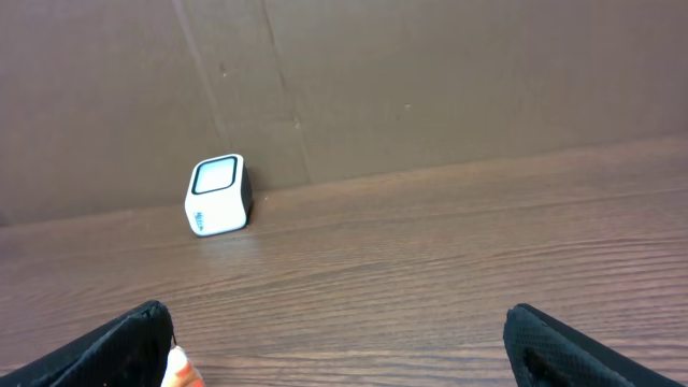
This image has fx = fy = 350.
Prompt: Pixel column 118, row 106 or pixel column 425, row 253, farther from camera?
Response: Pixel column 118, row 106.

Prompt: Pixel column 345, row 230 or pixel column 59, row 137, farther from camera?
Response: Pixel column 59, row 137.

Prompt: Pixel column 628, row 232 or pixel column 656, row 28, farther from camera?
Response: Pixel column 656, row 28.

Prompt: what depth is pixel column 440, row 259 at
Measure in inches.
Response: 15.4 inches or so.

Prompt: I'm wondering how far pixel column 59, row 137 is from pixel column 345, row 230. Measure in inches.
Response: That's roughly 24.5 inches.

